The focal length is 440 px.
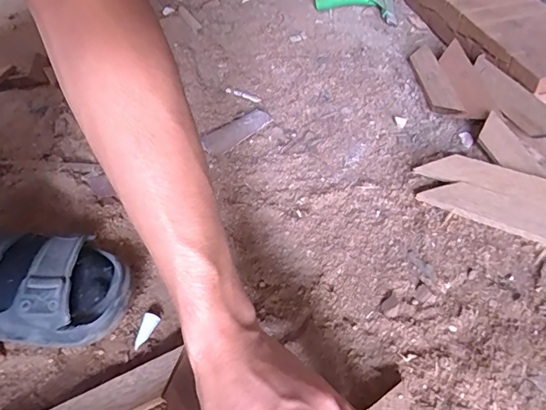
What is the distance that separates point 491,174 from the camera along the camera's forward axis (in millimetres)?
467

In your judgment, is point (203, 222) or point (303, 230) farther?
point (303, 230)

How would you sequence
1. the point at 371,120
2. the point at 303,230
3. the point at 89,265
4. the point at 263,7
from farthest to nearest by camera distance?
the point at 263,7, the point at 371,120, the point at 303,230, the point at 89,265

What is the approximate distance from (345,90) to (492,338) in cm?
43.9

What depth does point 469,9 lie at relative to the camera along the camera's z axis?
2.221 feet

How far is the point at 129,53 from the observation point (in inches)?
10.60

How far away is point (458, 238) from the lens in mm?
442

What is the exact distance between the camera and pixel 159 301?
446 mm

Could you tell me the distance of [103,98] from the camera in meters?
0.27

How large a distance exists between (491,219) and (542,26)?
1.222ft

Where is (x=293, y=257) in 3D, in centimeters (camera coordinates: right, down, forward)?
(2.2, 5.7, 46.7)

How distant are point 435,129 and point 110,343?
0.47 meters

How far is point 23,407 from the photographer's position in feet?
1.22

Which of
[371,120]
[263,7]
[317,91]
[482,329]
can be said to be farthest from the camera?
[263,7]

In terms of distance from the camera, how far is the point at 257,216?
51.8 centimetres

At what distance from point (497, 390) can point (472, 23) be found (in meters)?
0.57

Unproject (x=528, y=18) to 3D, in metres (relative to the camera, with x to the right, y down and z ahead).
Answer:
(0.389, -0.283, 0.659)

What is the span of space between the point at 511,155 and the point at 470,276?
172mm

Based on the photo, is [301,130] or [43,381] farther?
[301,130]

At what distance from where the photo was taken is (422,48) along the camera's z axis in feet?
2.40

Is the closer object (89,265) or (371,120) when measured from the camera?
(89,265)

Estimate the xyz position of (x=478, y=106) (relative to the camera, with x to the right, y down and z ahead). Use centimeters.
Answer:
(27.1, -12.9, 57.0)

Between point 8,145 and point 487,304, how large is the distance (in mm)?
684
